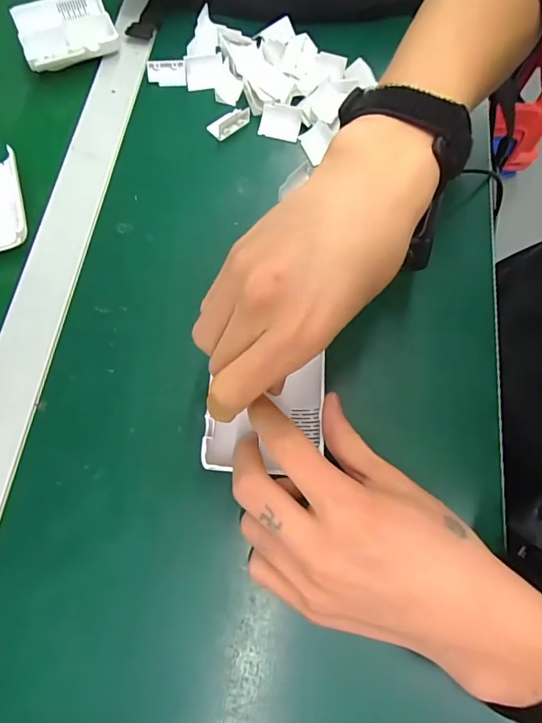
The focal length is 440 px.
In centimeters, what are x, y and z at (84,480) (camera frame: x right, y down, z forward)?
(-11.7, 7.3, 27.2)

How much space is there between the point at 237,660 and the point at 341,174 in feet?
0.855

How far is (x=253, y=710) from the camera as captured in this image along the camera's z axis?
0.794ft

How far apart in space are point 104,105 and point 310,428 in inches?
12.57

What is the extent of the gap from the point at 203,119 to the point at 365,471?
0.998 feet

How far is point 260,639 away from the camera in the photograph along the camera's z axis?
0.252 meters

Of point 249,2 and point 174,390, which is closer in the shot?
point 174,390

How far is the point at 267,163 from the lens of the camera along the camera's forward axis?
350 mm

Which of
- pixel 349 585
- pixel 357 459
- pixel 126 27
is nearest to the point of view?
pixel 349 585

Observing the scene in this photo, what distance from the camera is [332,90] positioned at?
351 millimetres

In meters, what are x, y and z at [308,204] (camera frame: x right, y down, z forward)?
(0.017, -0.075, 0.206)

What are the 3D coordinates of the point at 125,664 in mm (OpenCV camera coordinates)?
(-81, 165, 245)

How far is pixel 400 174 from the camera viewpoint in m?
0.206

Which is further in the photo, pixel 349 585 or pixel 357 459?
pixel 357 459

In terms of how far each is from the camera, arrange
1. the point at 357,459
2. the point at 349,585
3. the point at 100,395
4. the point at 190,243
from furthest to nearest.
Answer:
the point at 190,243 → the point at 100,395 → the point at 357,459 → the point at 349,585

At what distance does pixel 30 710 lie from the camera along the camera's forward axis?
23.4 cm

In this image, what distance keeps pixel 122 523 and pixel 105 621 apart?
52 mm

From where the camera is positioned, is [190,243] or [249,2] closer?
[190,243]

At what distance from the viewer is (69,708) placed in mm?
237

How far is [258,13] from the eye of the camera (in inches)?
15.15

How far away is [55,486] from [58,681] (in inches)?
3.97

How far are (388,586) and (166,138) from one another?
348 millimetres

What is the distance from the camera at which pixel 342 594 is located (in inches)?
8.03
